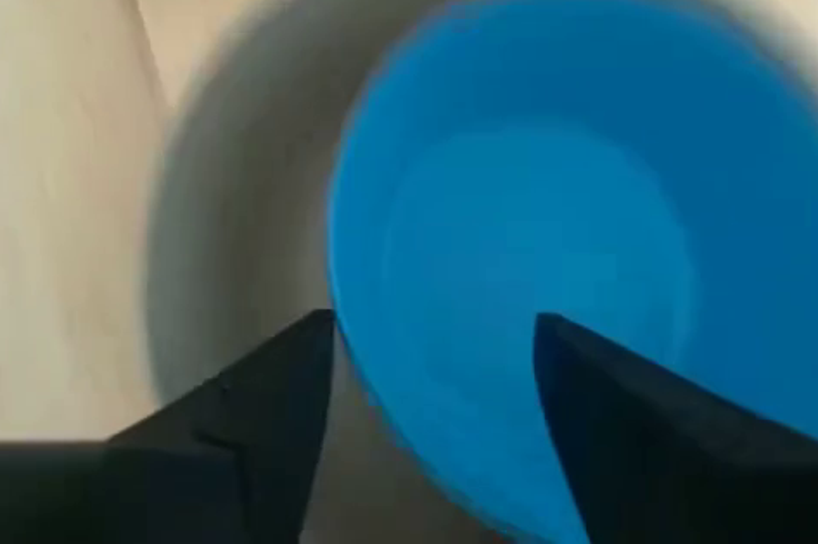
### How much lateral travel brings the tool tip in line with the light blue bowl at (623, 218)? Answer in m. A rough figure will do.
right 0.05 meters

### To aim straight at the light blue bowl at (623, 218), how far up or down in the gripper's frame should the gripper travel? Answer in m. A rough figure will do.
up 0.01 meters

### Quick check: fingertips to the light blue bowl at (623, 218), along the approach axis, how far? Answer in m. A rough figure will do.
approximately 0.04 meters

